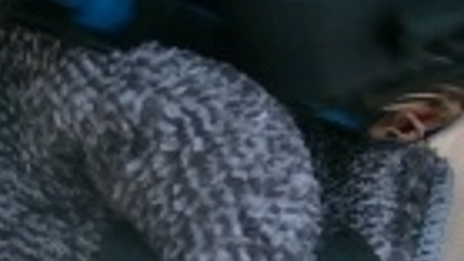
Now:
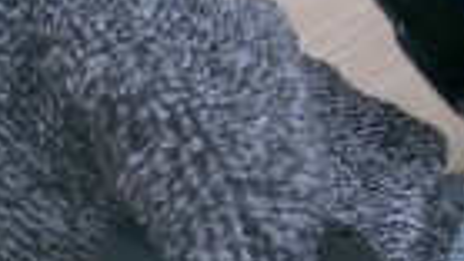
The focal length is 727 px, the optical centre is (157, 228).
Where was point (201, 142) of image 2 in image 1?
moved
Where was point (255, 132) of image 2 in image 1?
moved
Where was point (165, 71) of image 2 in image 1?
moved
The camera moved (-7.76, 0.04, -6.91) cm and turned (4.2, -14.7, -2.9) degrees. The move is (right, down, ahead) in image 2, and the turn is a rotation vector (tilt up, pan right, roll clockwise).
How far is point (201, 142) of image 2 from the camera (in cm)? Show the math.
In image 1: it moved, so can't triangulate
Depth by eye ≈ 9.1 cm
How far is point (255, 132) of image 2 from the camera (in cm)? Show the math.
In image 1: it moved, so can't triangulate
Depth by eye ≈ 9.5 cm
